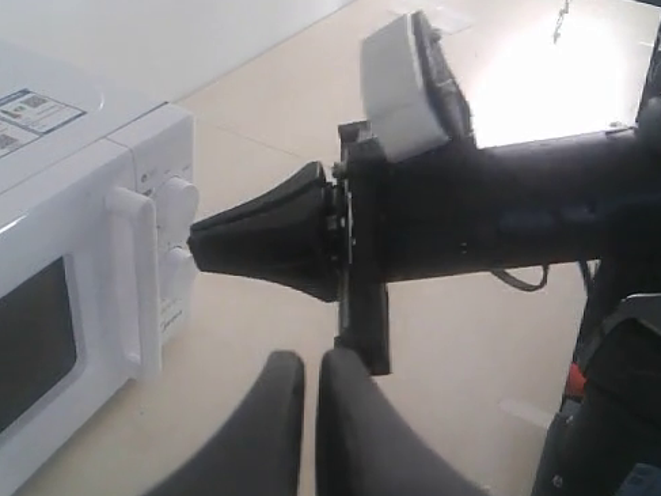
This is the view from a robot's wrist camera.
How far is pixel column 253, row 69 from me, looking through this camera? 118.8 centimeters
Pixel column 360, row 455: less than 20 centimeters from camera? yes
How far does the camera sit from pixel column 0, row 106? 48.7 centimeters
